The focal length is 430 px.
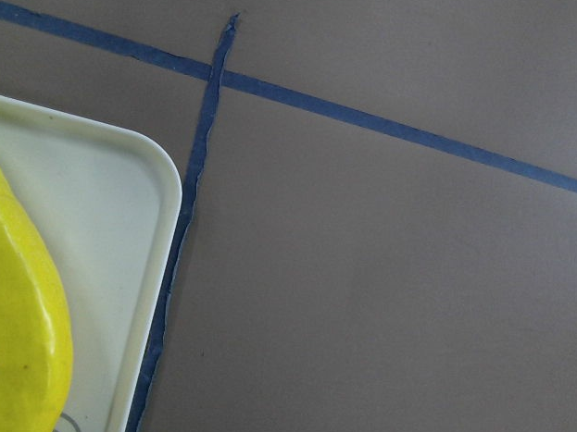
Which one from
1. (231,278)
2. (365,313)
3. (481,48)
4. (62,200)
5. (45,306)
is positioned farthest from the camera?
(481,48)

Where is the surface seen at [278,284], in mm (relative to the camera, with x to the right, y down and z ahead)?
(-6, 43, 268)

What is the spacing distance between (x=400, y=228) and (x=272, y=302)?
100 mm

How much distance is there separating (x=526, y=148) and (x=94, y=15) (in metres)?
0.302

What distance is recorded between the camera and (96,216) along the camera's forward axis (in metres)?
0.238

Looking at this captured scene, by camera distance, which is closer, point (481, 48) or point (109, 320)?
point (109, 320)

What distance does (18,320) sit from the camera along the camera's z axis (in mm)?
206

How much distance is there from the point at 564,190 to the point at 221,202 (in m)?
0.260

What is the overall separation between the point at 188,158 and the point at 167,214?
3.6 centimetres

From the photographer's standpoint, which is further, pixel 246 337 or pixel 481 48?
pixel 481 48

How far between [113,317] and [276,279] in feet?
0.315

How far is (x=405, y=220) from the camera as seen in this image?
29.2 cm

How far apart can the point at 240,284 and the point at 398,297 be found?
10.8 cm

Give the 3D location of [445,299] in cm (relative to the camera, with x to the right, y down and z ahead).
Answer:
(10.9, 5.8, 30.0)

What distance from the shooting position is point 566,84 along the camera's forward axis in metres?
0.329

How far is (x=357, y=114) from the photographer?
0.283m

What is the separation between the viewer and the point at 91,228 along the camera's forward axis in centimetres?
23.8

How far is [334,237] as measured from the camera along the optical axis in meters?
0.278

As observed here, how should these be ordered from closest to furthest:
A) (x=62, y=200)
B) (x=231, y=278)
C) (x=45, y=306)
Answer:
(x=45, y=306), (x=62, y=200), (x=231, y=278)

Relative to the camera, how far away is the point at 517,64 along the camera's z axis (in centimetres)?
31.7

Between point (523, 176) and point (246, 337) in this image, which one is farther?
point (523, 176)

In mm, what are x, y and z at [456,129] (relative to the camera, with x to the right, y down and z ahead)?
(117, -61, 303)

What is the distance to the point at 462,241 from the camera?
304 mm
